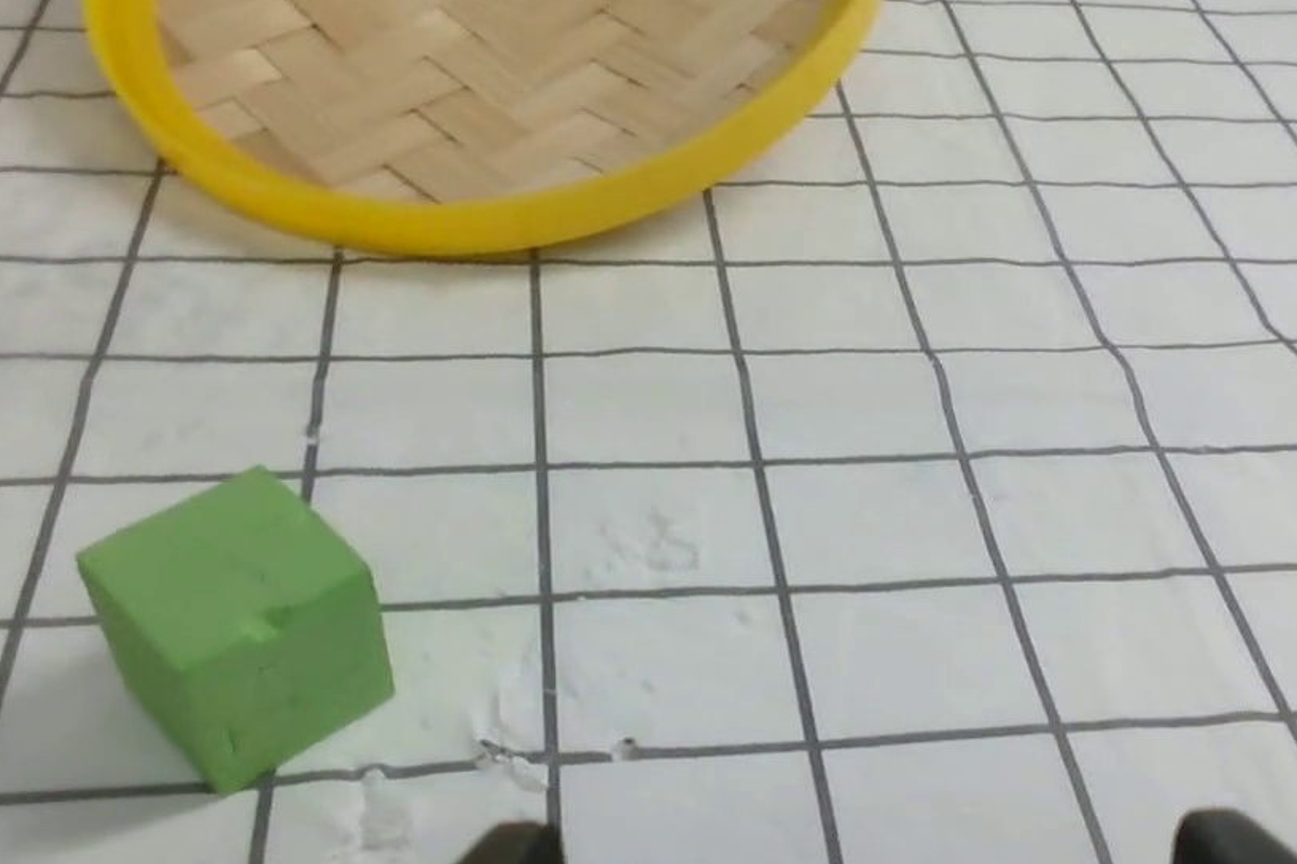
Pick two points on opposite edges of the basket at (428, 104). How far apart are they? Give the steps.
True size ≈ 17.5 cm
Edge pixels: (124, 103), (815, 103)
Apparent size = 815 - 124 = 691 px
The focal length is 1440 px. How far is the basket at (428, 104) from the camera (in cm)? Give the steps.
Distance = focal length * true size / apparent size = 1440 * 17.5 / 691 = 36.5 cm
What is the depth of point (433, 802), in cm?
25.0
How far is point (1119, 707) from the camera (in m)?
0.281
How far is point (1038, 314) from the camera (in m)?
0.372
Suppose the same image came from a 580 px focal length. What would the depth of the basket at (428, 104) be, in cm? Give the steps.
Distance = focal length * true size / apparent size = 580 * 17.5 / 691 = 14.7 cm
